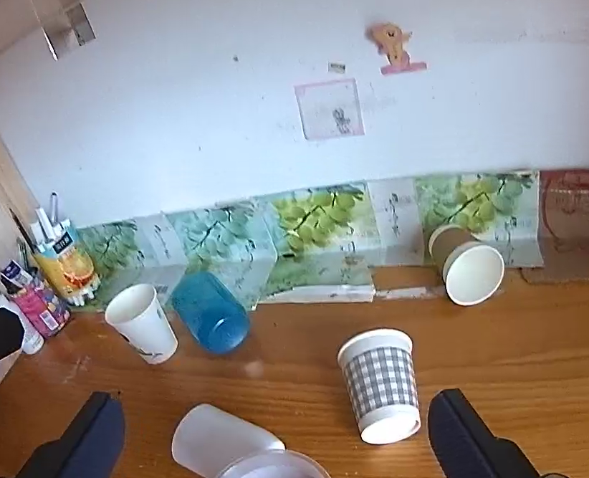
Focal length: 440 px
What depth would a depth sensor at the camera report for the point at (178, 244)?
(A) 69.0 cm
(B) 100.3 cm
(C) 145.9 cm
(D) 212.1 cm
A

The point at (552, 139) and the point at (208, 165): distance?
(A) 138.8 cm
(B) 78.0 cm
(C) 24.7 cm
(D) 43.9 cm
D

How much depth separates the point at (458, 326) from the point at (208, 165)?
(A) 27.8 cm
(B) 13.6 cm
B

